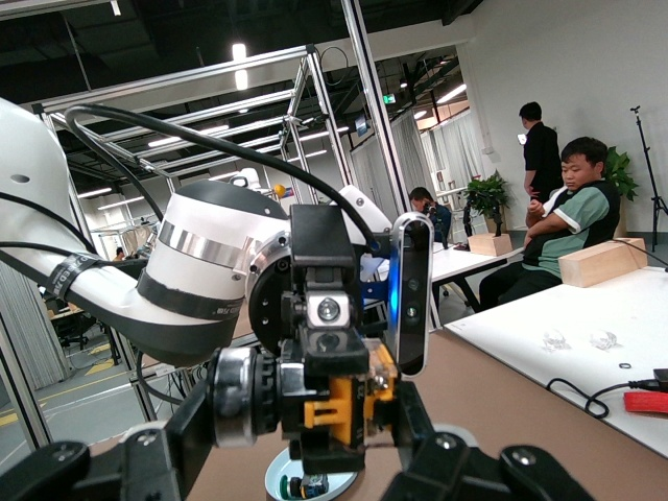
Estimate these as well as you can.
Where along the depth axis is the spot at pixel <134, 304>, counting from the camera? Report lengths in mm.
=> 362 mm.
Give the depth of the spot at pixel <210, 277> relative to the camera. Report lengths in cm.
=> 35.4 cm.
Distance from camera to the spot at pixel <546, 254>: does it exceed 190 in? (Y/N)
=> N.
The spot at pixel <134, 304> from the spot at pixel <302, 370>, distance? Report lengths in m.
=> 0.282 m.
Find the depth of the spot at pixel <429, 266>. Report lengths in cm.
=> 23.0 cm.
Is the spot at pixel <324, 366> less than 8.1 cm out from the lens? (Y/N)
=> N.
